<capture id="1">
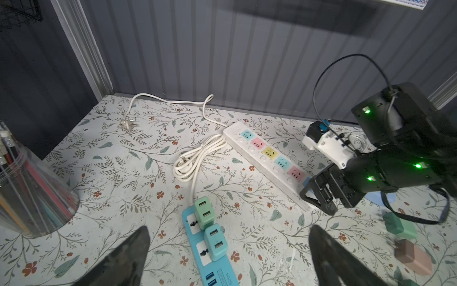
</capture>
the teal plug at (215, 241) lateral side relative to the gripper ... left
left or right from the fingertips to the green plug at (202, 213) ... left
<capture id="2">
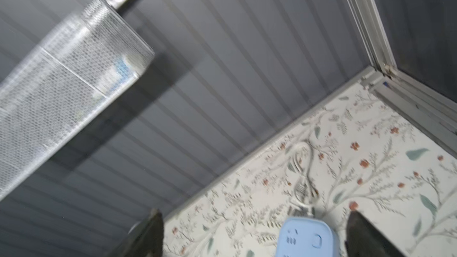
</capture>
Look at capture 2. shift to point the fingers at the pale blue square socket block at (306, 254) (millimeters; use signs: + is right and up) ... [+83, -265]
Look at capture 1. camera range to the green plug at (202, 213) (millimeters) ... 272
